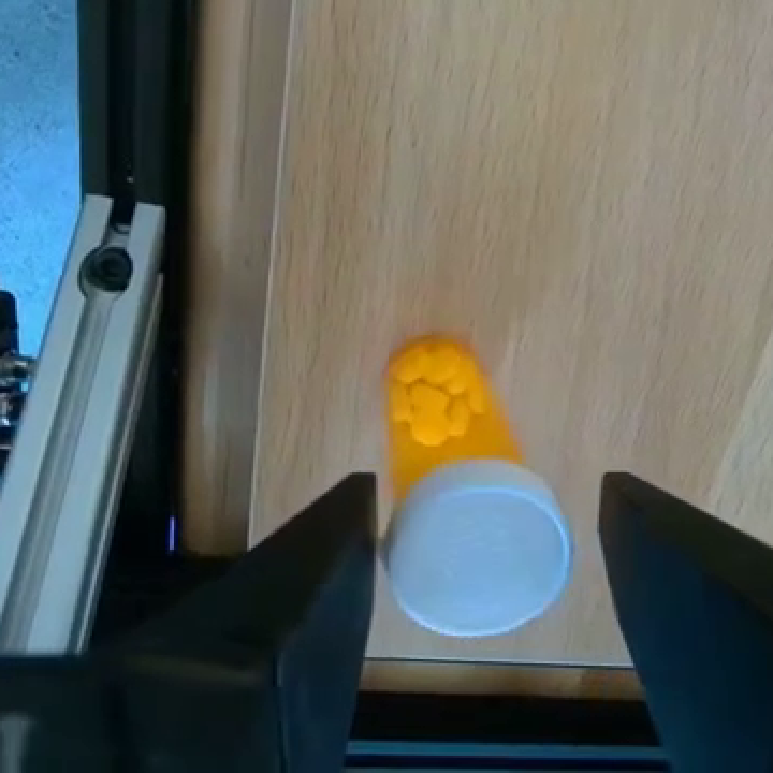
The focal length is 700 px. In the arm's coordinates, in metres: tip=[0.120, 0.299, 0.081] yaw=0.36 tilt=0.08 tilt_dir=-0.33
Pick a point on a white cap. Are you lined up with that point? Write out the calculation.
White cap: pixel (479, 550)
Spot straight below the gripper: (504, 499)
Error right in the image ~ -0.004 m
Error up in the image ~ 0.000 m
Image right, in the arm's axes = (cos(yaw), sin(yaw)) = (cos(0.36), sin(0.36)) = (0.936, 0.352)
Image up, in the arm's axes = (-sin(yaw), cos(yaw)) = (-0.352, 0.936)
Move = error right * image right + error up * image up = -0.004 * (0.936, 0.352) + 0.000 * (-0.352, 0.936) = (-0.004, -0.001) m
New position = tip + move = (0.120, 0.299) + (-0.004, -0.001) = (0.116, 0.298) m
Distance to move = sqrt((-0.004)**2 + (-0.001)**2) = 0.004 m
Lined up (within 0.02 m)? 0.004 < 0.02, so yes
